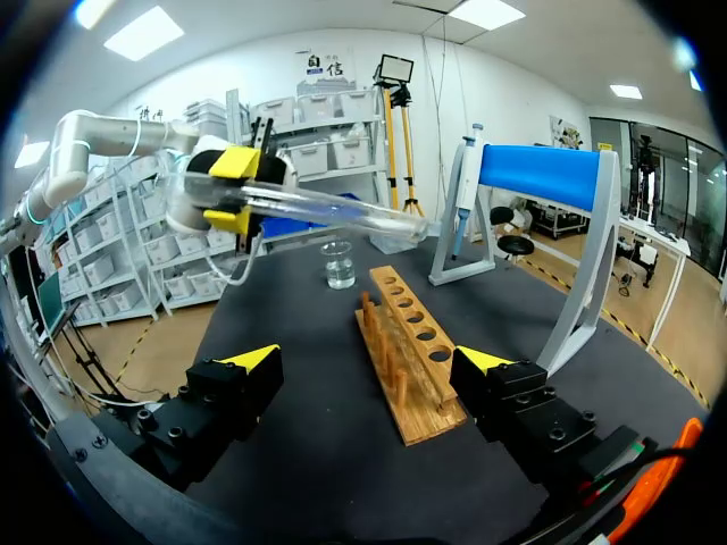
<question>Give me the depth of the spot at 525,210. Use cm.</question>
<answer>Looks like 263.4 cm.</answer>
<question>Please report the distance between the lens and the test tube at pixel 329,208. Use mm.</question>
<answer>146 mm.</answer>
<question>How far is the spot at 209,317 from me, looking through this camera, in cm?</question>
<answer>Roughly 173.0 cm from the viewpoint.</answer>
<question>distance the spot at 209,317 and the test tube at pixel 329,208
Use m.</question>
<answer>Around 2.148 m, point to point.</answer>
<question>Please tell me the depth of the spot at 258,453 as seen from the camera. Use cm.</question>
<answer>That's 18.0 cm.</answer>
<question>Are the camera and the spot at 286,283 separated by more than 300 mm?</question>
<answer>yes</answer>
